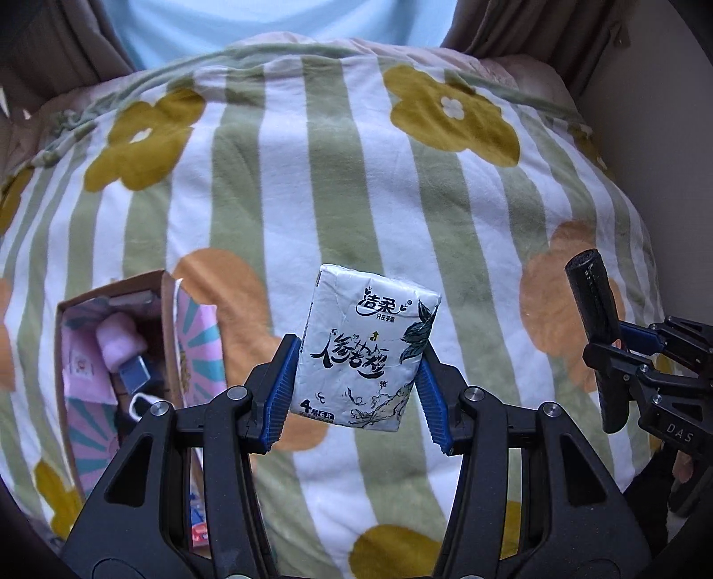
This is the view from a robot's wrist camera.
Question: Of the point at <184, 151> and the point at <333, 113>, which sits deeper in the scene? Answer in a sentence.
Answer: The point at <333, 113> is the farther one.

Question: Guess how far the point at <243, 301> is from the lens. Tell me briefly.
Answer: Roughly 10.7 inches.

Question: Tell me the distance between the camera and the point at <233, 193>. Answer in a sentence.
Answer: The point at <233, 193> sits about 11.9 inches away.

